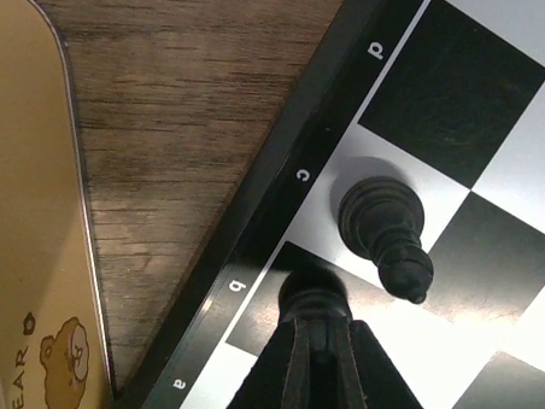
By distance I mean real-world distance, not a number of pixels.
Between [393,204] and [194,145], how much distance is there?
5.4 centimetres

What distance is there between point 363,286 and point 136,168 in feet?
0.212

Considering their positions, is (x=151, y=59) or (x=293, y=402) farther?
(x=151, y=59)

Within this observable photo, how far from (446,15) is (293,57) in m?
0.037

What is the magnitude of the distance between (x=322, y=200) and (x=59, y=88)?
2.63 inches

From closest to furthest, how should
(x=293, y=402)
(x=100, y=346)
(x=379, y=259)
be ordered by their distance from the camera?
1. (x=293, y=402)
2. (x=379, y=259)
3. (x=100, y=346)

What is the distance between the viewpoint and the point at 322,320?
11.0 cm

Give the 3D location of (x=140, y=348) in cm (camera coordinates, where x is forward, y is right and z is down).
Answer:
(14.2, -3.7, 4.1)

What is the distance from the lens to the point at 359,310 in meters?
0.117

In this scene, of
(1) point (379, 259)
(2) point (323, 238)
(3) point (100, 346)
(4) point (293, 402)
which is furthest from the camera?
(3) point (100, 346)

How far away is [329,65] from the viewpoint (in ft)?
0.324

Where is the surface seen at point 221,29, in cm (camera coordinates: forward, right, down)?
(11.3, -1.2, -4.2)

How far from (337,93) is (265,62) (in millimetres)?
24

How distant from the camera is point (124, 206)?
12.8cm

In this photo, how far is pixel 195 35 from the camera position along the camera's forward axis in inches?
4.46

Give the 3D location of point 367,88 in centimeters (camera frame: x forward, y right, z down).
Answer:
(10.0, 2.0, -2.5)

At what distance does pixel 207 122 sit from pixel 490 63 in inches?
2.68

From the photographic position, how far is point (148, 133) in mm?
122

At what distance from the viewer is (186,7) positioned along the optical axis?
0.366 ft

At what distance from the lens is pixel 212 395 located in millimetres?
127

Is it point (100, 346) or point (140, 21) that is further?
point (100, 346)

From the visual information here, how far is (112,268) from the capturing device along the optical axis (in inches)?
5.27

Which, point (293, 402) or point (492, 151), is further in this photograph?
point (492, 151)
